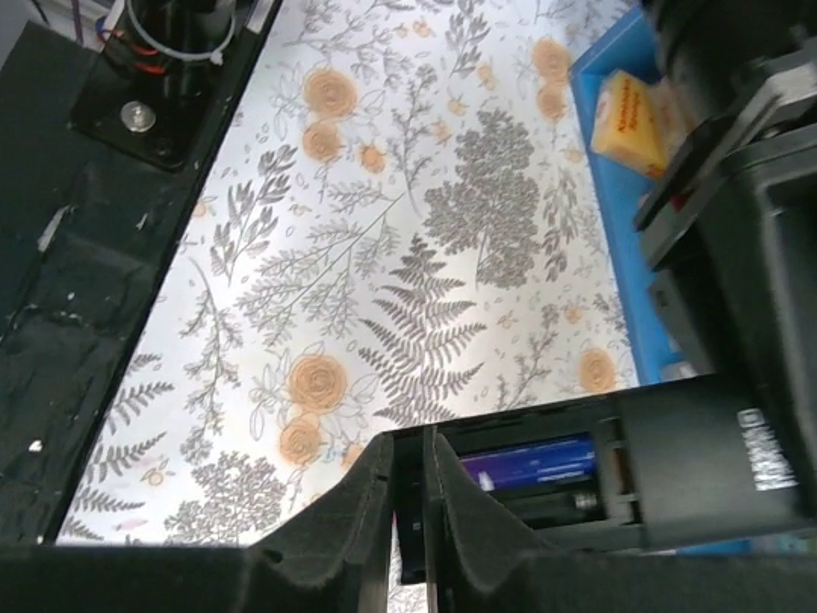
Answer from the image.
In the gripper's forward direction, the gap from the tips to the flower-printed table cover @ (391,265) measures 10.2 in.
The gap from the gripper tips to the blue-purple battery @ (566,457) is around 1.5 in.
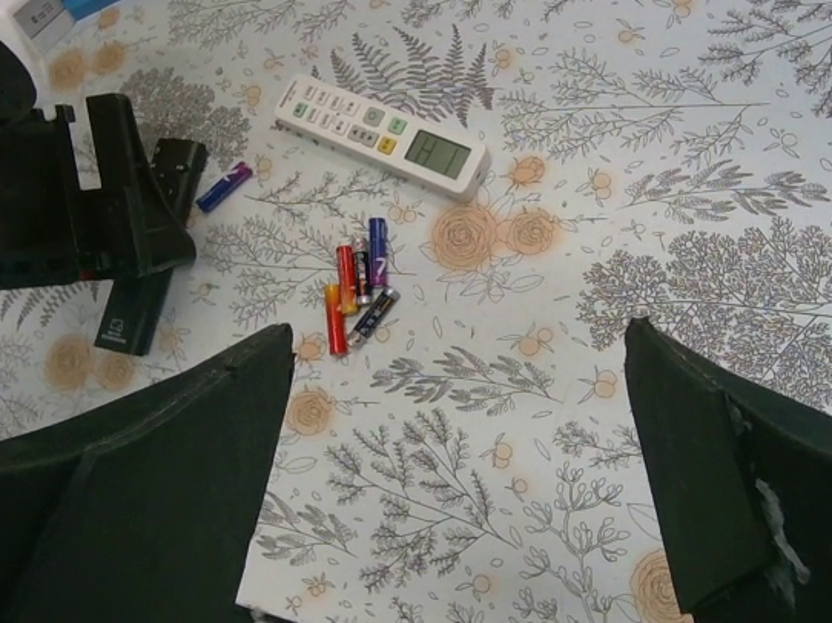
In the gripper's forward direction, the gap from the tips to the black remote control @ (134,307) measures 5.8 in.
The gap from the gripper tips to the small white remote @ (449,163) is around 9.0 in.
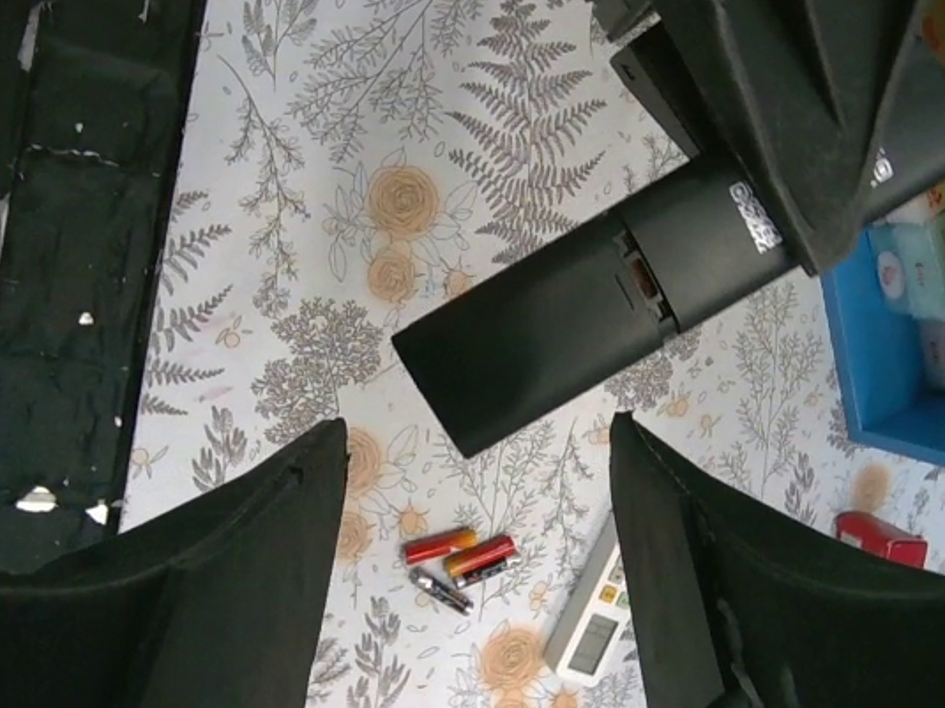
In the gripper's forward direction, the gap from the tips to the white remote @ (592,625) measures 2.5 in.
